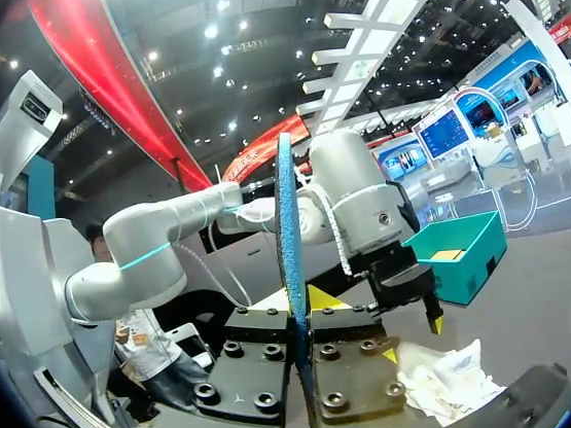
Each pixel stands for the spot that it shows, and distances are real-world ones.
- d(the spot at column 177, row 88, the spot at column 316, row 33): 395 centimeters
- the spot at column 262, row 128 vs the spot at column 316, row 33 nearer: The spot at column 316, row 33
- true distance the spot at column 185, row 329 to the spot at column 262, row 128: 650 centimeters
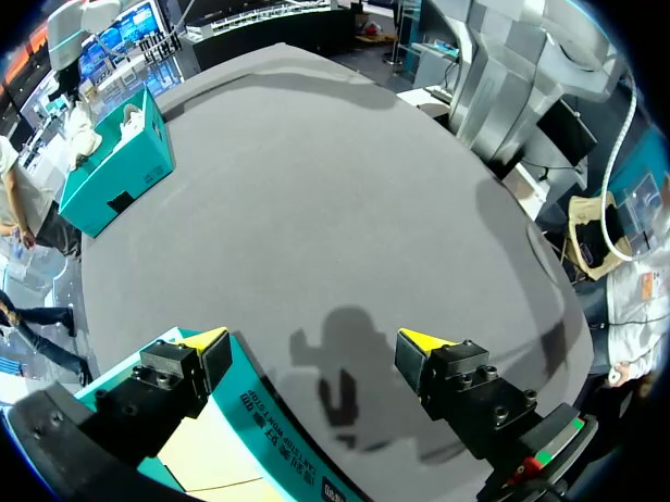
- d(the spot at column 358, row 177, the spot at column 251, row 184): 20 centimeters
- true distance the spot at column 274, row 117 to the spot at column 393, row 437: 67 centimeters
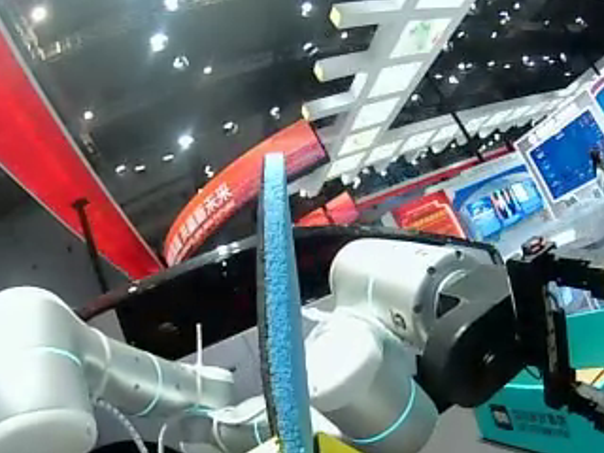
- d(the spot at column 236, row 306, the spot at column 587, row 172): 648 centimeters
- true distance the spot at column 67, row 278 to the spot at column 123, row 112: 322 centimeters
